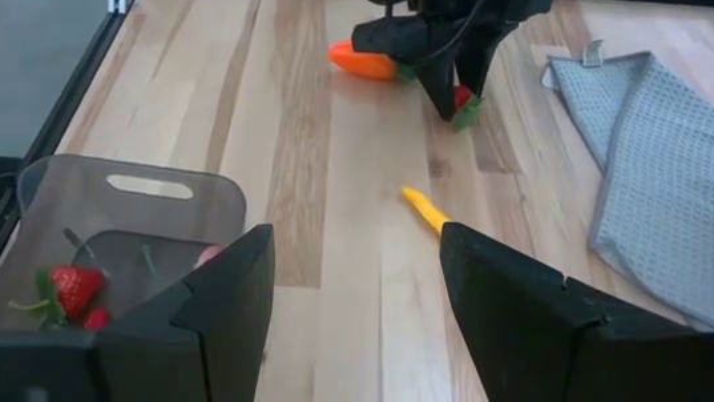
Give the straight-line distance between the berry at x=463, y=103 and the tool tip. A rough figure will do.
31 cm.
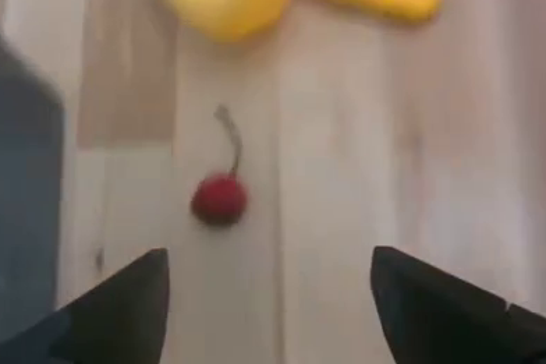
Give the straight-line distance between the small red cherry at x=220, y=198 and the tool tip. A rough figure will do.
7 cm.
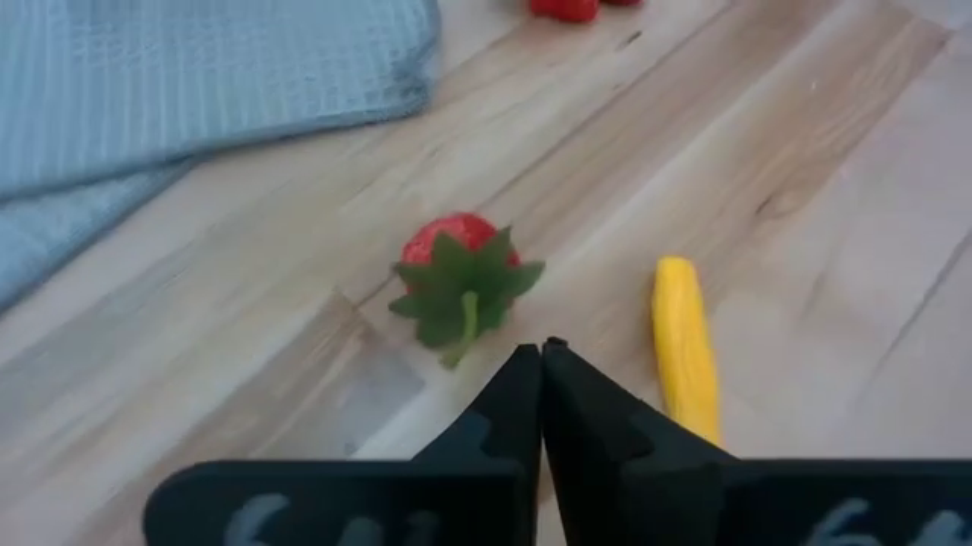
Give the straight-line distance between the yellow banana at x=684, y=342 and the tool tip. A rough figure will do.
5 cm.
